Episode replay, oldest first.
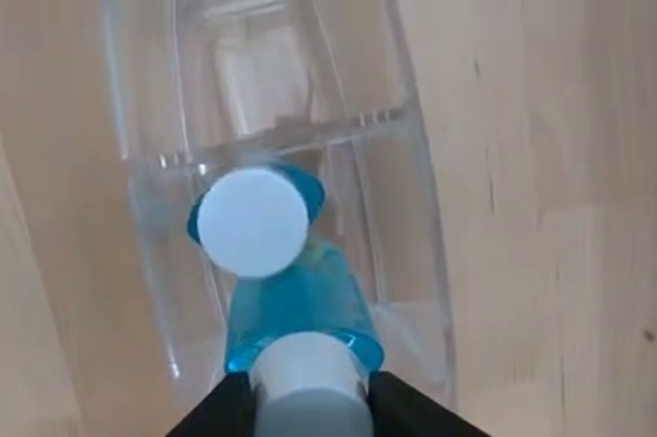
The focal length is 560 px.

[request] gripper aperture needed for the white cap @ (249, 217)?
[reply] 0.022 metres
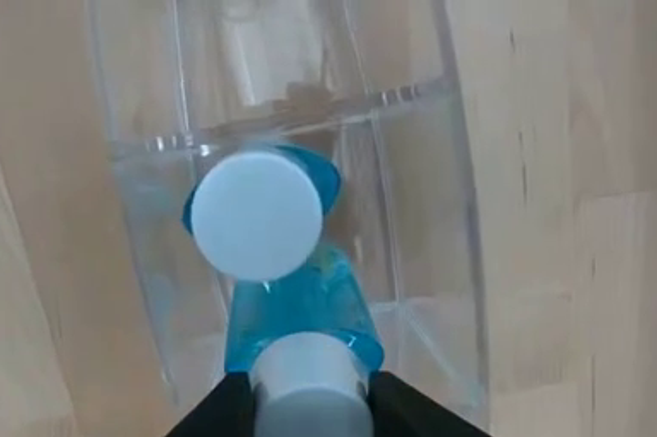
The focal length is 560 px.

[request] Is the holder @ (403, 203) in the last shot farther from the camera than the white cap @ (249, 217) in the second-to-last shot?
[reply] Yes
